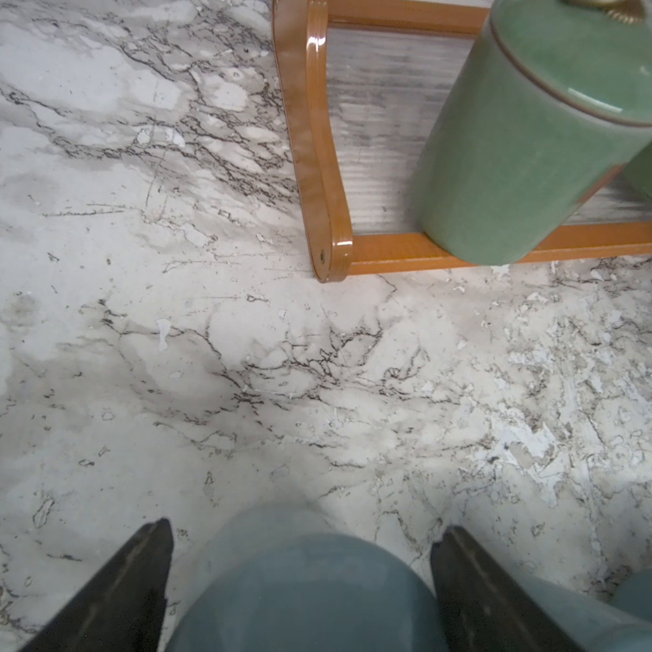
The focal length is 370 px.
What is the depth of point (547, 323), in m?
0.23
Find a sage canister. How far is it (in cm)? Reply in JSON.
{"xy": [573, 82], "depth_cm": 11.7}
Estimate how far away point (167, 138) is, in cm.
21.1
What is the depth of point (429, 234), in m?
0.19
